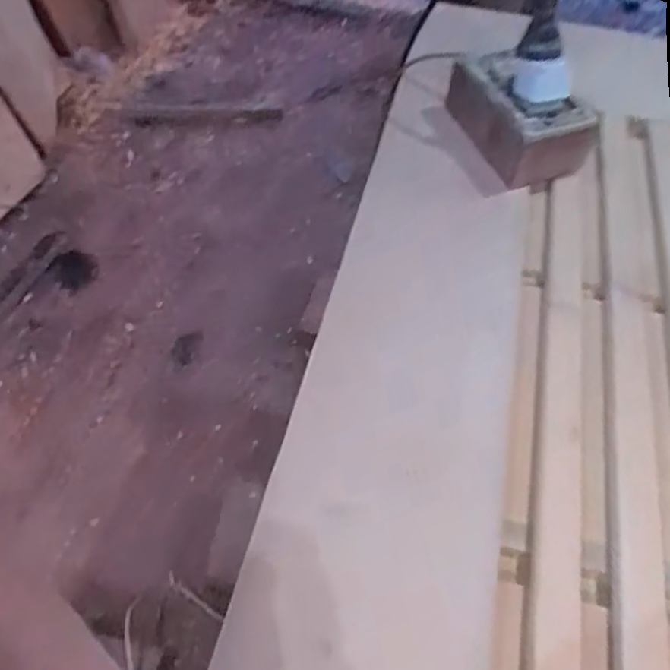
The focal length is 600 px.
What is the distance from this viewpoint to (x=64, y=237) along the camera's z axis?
5.484 ft

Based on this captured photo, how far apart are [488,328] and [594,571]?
0.16 metres

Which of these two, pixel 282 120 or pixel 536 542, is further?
pixel 282 120

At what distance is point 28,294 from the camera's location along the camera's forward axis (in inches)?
58.47

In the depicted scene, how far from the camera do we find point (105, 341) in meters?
1.47

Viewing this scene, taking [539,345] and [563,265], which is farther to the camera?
[563,265]

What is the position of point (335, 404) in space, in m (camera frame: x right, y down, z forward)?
(0.000, 0.044, 0.375)

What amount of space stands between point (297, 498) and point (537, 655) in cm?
14.6

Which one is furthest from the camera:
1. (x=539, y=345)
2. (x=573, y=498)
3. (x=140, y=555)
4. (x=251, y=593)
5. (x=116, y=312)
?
(x=116, y=312)

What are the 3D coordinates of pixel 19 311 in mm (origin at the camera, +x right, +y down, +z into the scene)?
(-757, -56, 1435)

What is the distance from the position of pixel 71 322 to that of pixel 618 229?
1342 millimetres

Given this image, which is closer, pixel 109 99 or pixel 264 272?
pixel 264 272

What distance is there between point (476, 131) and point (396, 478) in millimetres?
316

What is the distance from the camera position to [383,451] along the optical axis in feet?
1.20

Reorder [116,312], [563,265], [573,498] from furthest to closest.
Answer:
1. [116,312]
2. [563,265]
3. [573,498]

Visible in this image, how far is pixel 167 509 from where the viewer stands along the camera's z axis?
128.1 cm

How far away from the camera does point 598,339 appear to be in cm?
41.7

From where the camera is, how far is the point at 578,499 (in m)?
0.35

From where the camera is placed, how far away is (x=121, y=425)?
1403mm

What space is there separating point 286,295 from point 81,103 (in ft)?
3.42

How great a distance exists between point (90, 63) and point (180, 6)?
480mm

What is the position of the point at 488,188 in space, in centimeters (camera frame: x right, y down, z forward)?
(12.9, -12.3, 50.0)

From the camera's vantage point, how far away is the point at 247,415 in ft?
4.52
